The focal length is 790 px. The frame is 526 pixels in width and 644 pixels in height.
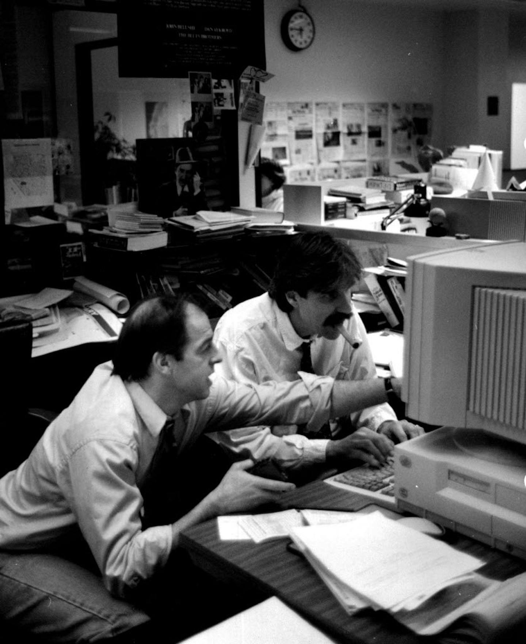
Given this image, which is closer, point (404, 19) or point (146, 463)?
point (146, 463)

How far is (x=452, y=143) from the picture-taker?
7273 millimetres

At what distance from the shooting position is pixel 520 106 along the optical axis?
7543 millimetres

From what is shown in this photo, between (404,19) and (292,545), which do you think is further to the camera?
(404,19)

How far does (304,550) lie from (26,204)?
102 inches

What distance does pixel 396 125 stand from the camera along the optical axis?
22.6 ft

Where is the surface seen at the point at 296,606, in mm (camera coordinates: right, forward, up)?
(54, 1277, -458)

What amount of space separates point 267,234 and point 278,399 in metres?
1.78

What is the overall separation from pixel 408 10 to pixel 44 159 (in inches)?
173

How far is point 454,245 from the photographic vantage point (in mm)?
3180

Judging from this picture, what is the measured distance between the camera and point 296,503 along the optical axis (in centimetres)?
167

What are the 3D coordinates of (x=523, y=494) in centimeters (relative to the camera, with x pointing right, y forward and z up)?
(43, 132, -29)

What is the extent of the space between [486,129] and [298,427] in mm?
5610

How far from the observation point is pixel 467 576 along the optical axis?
126 centimetres

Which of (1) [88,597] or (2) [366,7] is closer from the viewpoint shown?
(1) [88,597]

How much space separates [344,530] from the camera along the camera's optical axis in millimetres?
1411

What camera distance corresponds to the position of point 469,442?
147cm

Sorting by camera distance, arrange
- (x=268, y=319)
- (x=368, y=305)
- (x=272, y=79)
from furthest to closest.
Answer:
(x=272, y=79) > (x=368, y=305) > (x=268, y=319)

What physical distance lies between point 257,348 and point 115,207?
5.74 ft

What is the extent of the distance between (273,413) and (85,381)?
140 centimetres

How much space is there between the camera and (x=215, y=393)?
2.04m

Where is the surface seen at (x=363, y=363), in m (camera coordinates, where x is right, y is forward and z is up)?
(0.32, 2.53, -0.13)

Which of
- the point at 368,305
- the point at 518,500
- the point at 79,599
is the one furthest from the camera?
the point at 368,305
